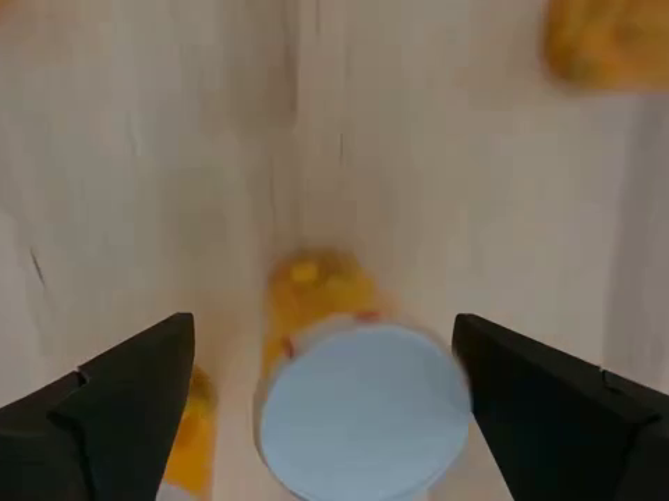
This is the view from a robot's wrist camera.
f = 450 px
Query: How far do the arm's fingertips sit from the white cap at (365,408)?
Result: 22 mm
